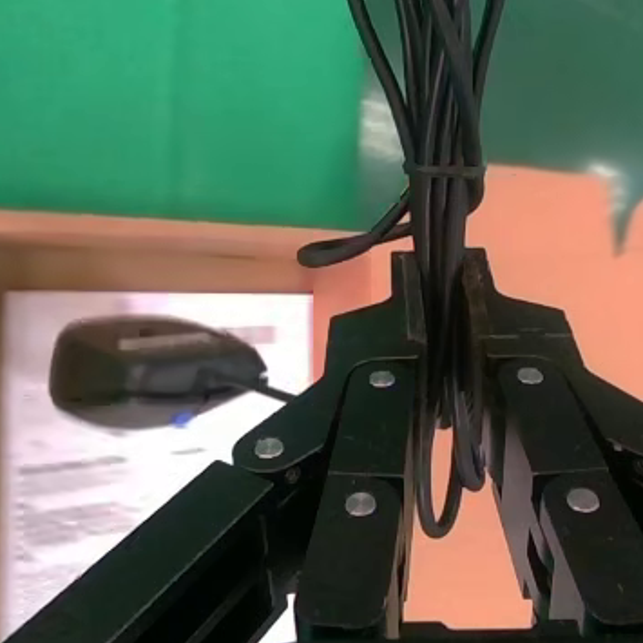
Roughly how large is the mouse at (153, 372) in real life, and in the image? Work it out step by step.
True size ≈ 9.6 cm
Edge pixels: (49, 372), (265, 372)
Apparent size = 265 - 49 = 216 px
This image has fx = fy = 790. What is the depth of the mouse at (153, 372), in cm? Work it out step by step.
Distance from the camera = focal length * true size / apparent size = 790 * 9.6 / 216 = 35.1 cm
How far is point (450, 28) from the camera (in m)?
0.130
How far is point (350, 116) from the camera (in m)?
0.435
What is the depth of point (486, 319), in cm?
13.3
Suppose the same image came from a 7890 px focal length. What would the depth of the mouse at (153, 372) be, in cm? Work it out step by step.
Distance from the camera = focal length * true size / apparent size = 7890 * 9.6 / 216 = 350.7 cm
